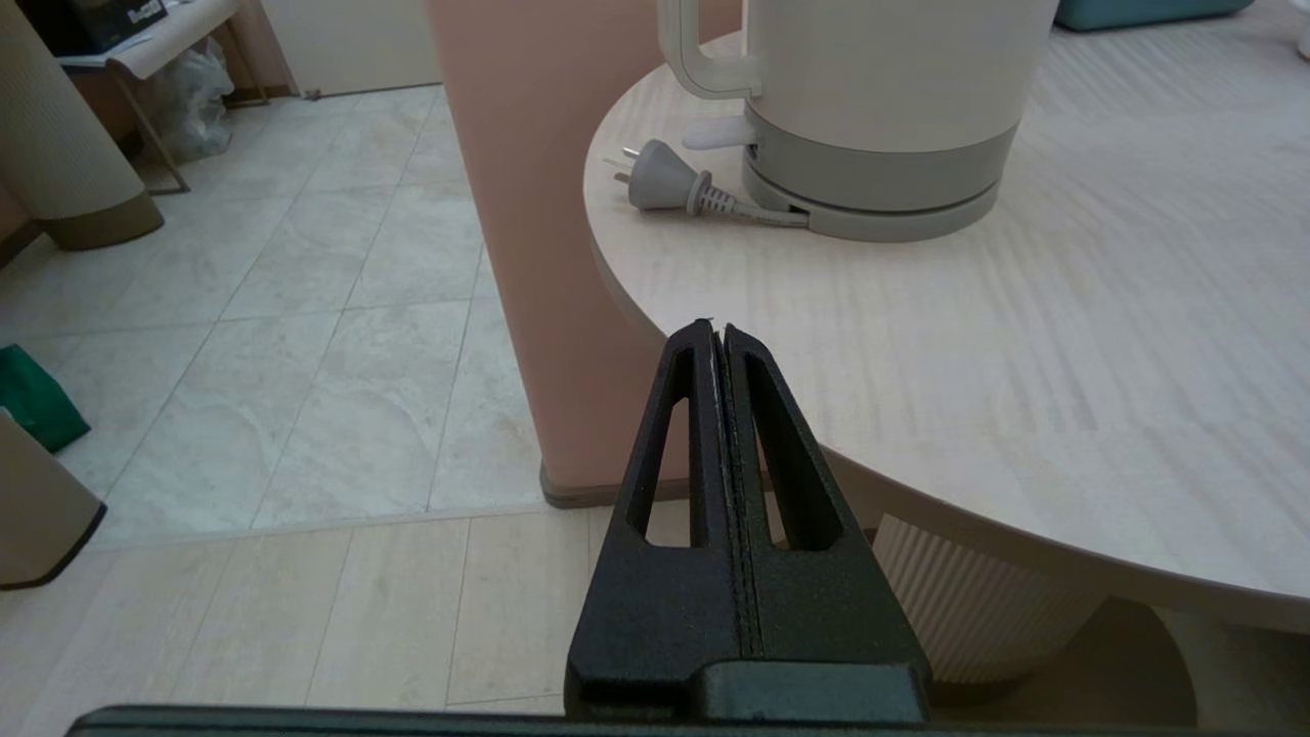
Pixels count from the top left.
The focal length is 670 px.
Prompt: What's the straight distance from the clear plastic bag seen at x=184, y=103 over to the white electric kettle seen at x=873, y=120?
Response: 95.4 in

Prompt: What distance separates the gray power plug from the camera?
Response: 13.7 in

